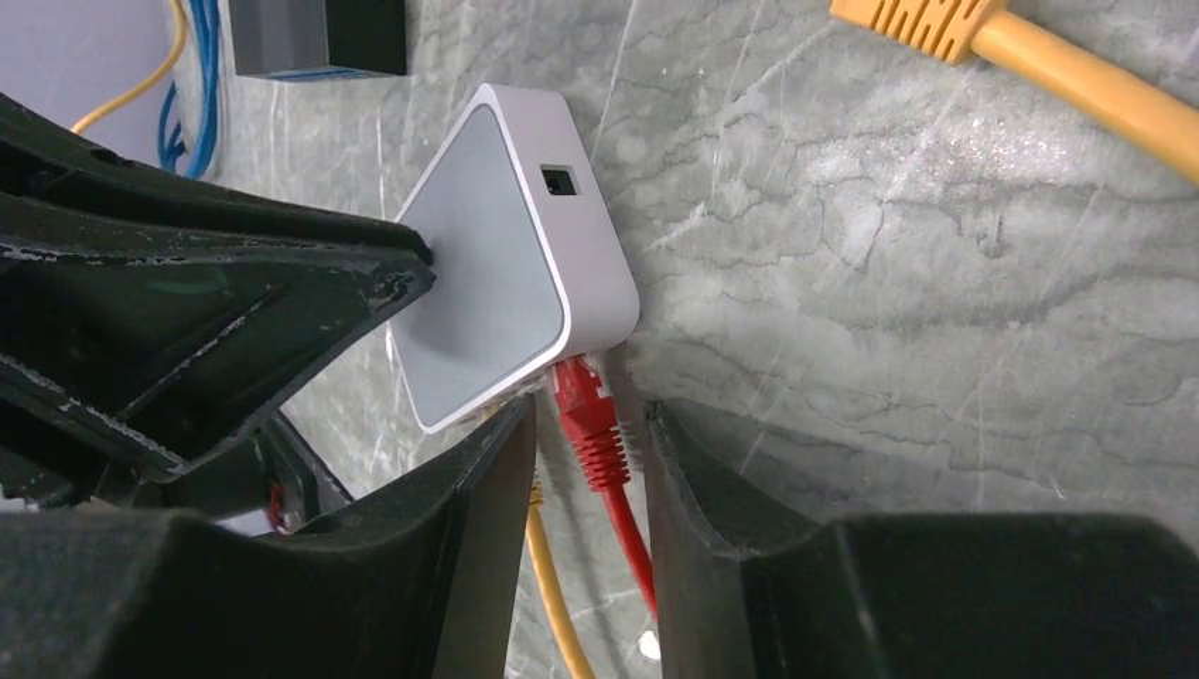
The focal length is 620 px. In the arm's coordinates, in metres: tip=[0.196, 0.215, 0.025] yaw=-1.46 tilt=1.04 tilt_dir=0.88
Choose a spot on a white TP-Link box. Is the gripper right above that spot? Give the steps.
White TP-Link box: pixel (530, 303)
Going straight down, the gripper lands at: (593, 412)
Offset right in the image ≈ -0.010 m
Offset up in the image ≈ 0.026 m
Image right, in the arm's axes = (cos(yaw), sin(yaw)) = (cos(-1.46), sin(-1.46)) = (0.111, -0.994)
Image up, in the arm's axes = (-sin(yaw), cos(yaw)) = (0.994, 0.111)
Move = offset right × image right + offset up × image up = -0.010 × (0.111, -0.994) + 0.026 × (0.994, 0.111) = (0.025, 0.013) m
New position = tip + move = (0.196, 0.215) + (0.025, 0.013) = (0.221, 0.228) m
Distance to move = √(0.025² + 0.013²) = 0.028 m
Lined up (within 0.02 m)? 0.028 ≥ 0.02, so no
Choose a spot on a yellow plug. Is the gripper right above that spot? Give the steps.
Yellow plug: pixel (1042, 60)
Going straight down, the gripper lands at: (593, 412)
Offset right in the image ≈ 0.084 m
Offset up in the image ≈ 0.068 m
Image right, in the arm's axes = (cos(yaw), sin(yaw)) = (cos(-1.46), sin(-1.46)) = (0.111, -0.994)
Image up, in the arm's axes = (-sin(yaw), cos(yaw)) = (0.994, 0.111)
Move = offset right × image right + offset up × image up = 0.084 × (0.111, -0.994) + 0.068 × (0.994, 0.111) = (0.077, -0.076) m
New position = tip + move = (0.196, 0.215) + (0.077, -0.076) = (0.273, 0.139) m
Distance to move = √(0.077² + (-0.076)²) = 0.108 m
Lined up (within 0.02 m)? 0.108 ≥ 0.02, so no
